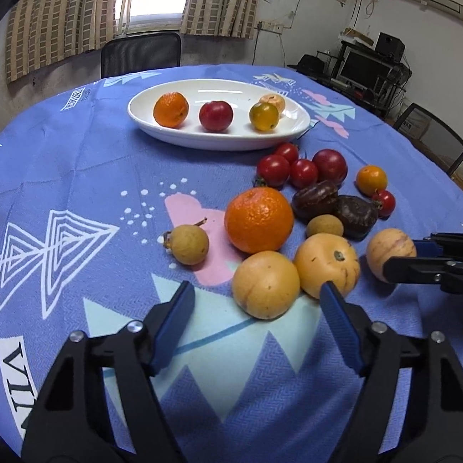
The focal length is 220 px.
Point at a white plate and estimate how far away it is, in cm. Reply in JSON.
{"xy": [239, 137], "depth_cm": 18.7}
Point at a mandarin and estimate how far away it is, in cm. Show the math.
Pixel: (259, 219)
Edge pixels: (224, 224), (293, 215)
Size in the image = sqrt((293 - 224)^2 + (224 - 215)^2) = 70 px
True size ≈ 4.4 cm
Distance from the camera = focal length * true size / size in the image = 220 * 4.4 / 70 = 13.8 cm
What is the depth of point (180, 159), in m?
0.203
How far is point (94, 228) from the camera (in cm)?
13.6
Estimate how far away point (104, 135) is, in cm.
21.5
